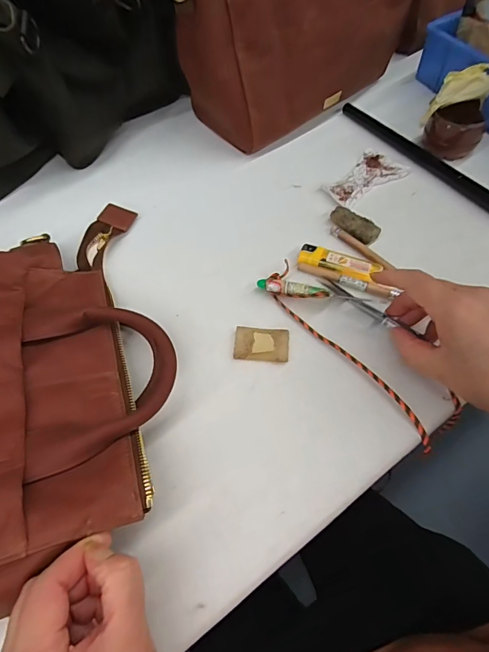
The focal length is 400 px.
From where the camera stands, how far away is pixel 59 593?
20.5 cm

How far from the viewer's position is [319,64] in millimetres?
445

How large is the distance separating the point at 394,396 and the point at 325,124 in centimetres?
35.2

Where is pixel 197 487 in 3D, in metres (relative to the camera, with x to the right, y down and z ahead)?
(-0.035, 0.120, 0.296)

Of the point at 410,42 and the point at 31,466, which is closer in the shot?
the point at 31,466

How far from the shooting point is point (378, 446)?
31.3 cm

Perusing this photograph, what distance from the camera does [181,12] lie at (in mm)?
381

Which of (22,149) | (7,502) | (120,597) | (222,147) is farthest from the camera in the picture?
(222,147)

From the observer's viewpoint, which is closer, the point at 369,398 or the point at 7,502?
the point at 7,502

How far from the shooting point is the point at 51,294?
1.116 feet

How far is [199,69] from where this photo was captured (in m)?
0.416

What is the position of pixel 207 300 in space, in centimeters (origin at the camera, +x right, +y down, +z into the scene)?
(-3.4, -2.4, 37.5)

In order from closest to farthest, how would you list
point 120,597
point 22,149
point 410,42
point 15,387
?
point 120,597 < point 15,387 < point 22,149 < point 410,42

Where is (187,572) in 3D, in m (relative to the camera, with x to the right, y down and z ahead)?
(-0.039, 0.167, 0.271)

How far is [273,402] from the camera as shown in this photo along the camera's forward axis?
32.7cm

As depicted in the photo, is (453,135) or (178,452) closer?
(178,452)

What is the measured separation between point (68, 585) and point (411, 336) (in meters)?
0.277

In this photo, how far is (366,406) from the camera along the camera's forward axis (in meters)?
0.324

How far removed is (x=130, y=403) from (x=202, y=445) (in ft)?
0.209

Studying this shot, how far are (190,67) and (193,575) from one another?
472 millimetres

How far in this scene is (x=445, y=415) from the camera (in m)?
0.322

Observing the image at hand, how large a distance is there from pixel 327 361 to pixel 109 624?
0.751 ft

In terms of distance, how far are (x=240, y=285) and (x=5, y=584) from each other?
10.77 inches
